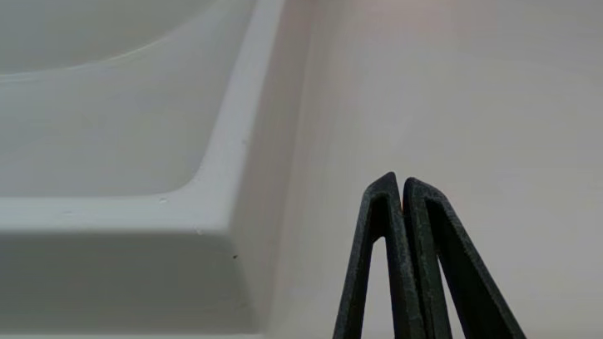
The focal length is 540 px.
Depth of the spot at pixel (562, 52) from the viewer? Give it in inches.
13.5 in
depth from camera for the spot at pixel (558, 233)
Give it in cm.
23.4 cm
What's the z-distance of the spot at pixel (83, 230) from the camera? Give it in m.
0.179 m
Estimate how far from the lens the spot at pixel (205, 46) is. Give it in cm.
43.0 cm
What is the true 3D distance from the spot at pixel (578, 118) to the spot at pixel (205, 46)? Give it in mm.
275 mm
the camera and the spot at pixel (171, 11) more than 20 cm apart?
yes
